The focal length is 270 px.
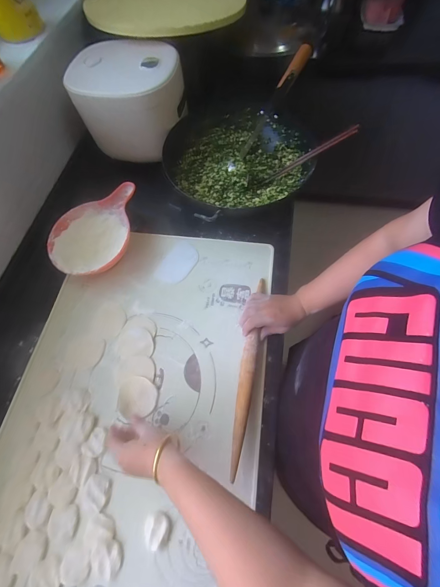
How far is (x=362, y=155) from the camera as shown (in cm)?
119.3

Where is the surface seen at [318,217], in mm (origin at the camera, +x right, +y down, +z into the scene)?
(561, -443, 1526)

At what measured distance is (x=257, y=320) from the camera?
0.49m

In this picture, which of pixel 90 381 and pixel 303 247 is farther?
pixel 303 247

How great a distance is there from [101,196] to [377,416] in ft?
2.60

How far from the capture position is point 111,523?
446mm

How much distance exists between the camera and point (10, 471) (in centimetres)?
47.4

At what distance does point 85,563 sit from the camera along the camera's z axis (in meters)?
0.43

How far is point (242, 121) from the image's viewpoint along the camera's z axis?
671 millimetres

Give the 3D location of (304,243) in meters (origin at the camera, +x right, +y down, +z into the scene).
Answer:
(0.507, -0.305, 1.606)

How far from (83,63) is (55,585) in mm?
922

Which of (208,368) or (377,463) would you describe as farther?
(208,368)

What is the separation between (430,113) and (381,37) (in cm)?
35.9

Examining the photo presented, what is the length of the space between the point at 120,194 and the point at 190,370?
42.3cm

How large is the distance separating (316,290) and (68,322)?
487 millimetres

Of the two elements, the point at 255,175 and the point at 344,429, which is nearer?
the point at 344,429

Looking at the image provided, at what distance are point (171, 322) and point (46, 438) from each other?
27.9 cm

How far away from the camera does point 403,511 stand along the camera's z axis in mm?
165

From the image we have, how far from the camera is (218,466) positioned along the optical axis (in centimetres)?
45.0

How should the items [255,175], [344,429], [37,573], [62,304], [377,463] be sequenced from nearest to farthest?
[377,463], [344,429], [37,573], [62,304], [255,175]

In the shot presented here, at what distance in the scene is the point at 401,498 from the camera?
0.550ft

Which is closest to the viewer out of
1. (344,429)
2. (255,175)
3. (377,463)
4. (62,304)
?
(377,463)

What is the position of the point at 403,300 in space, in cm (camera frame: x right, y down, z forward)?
(14.5, 0.4, 21.5)
